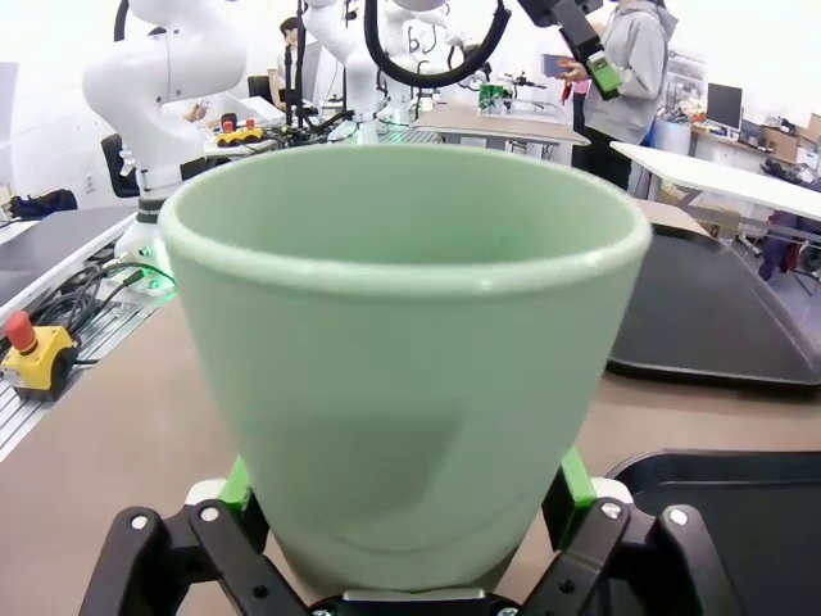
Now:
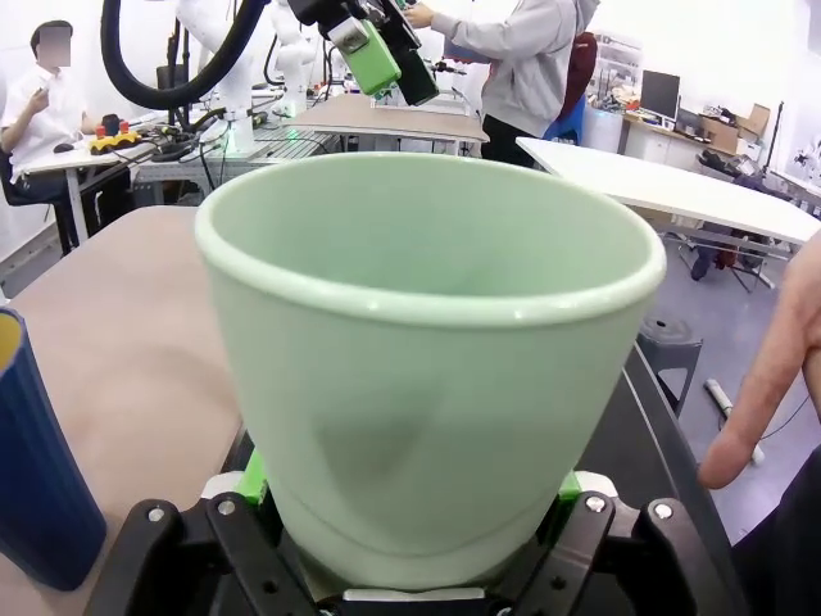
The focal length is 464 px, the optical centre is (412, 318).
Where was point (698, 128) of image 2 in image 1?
[761, 139]
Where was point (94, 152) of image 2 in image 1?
[221, 144]
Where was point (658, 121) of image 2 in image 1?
[724, 132]
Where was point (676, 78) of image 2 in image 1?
[739, 90]
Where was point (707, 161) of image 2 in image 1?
[770, 169]
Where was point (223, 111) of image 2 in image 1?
[352, 113]
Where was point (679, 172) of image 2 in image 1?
[740, 171]
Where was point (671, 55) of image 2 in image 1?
[733, 68]
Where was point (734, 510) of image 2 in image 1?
hidden
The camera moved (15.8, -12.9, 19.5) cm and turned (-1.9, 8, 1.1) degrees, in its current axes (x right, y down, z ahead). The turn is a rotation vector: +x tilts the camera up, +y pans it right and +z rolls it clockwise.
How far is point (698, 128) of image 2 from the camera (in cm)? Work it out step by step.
Same point in image 1: (761, 139)
Lens distortion: too large to triangulate
Estimated depth ≈ 306.2 cm
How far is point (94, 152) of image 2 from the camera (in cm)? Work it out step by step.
Same point in image 1: (221, 144)
Lens distortion: too large to triangulate
Estimated depth ≈ 133.4 cm
